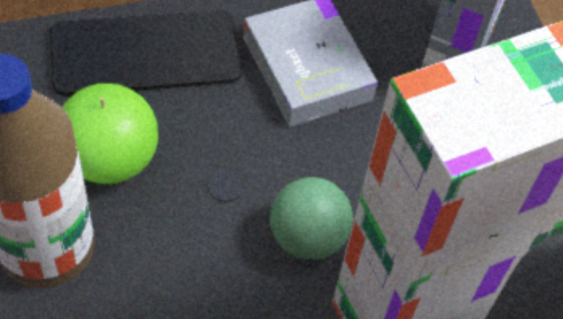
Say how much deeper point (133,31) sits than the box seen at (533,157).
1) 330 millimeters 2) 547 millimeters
1)

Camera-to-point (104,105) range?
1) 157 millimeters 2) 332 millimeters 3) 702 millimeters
3)

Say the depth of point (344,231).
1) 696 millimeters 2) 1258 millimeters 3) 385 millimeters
1)

